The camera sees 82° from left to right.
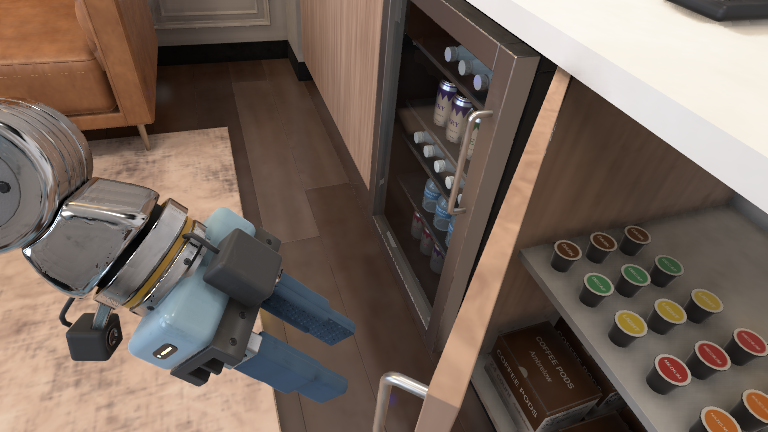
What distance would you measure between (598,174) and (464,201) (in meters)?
0.227

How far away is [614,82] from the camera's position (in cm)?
46.4

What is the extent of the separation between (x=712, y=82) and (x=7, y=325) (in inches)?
61.90

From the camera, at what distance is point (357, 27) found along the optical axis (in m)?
1.334

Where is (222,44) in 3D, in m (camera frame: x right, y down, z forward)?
(-0.871, -0.925, 2.384)

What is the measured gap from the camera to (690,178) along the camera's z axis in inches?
33.34

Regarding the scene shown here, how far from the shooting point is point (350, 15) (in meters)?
1.380

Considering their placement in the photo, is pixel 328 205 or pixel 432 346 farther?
pixel 328 205

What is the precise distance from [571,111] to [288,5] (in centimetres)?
205.8

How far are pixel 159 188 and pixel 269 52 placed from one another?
1.213 meters

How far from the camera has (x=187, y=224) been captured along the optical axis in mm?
257

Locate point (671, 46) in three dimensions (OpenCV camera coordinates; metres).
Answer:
(0.333, -0.197, 0.513)

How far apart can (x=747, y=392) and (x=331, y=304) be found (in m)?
0.968

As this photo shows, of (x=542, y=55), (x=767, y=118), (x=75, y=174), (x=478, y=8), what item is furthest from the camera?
(x=478, y=8)

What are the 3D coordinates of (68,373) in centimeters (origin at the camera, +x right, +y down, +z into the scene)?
(-77.8, 38.8, 109.0)

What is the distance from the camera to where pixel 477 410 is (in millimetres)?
1112

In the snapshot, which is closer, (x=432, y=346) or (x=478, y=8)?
(x=478, y=8)

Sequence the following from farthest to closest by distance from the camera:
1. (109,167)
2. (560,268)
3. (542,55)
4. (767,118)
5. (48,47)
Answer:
(109,167)
(48,47)
(560,268)
(542,55)
(767,118)

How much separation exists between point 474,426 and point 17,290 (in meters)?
1.308

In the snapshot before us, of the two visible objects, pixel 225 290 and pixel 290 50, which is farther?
pixel 290 50

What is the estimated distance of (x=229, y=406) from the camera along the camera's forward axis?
1062 mm

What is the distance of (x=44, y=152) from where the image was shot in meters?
0.204

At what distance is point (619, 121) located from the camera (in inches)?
26.22
